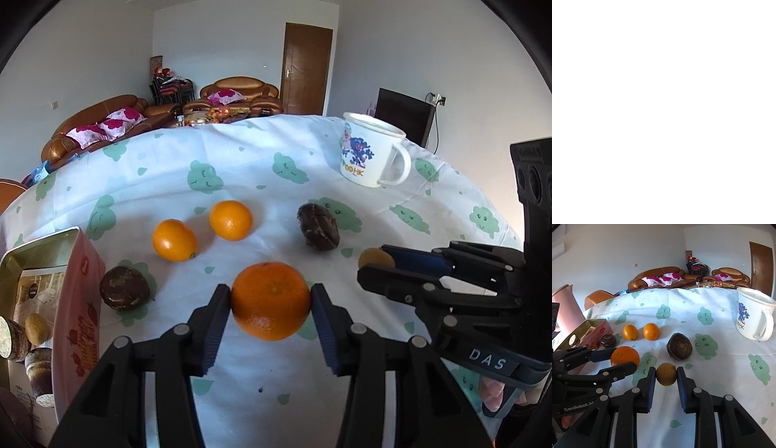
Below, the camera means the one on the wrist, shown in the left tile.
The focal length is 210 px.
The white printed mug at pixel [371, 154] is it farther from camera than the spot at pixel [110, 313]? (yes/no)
yes
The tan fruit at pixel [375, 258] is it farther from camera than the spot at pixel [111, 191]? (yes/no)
no
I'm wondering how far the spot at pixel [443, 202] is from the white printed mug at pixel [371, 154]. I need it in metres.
0.161 m
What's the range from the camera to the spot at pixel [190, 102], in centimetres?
268.3 cm
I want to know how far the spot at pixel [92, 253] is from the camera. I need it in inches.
5.3 in
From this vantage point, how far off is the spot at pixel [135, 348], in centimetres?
6.4 cm
